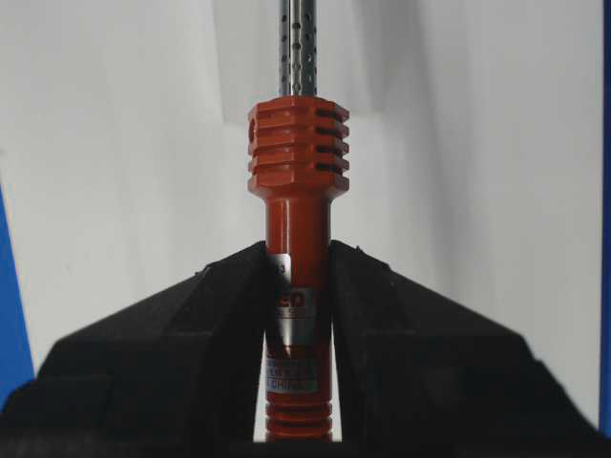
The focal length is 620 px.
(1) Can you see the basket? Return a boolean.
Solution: False
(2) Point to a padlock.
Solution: I can't answer that: there isn't a padlock in the photo.
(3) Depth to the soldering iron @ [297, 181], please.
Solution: The depth is 14.1 cm.
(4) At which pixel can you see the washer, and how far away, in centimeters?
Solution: I don't see any washer in this image.
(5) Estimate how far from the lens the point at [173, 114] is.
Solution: 22.6 cm or so.
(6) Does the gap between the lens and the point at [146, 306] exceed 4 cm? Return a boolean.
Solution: True
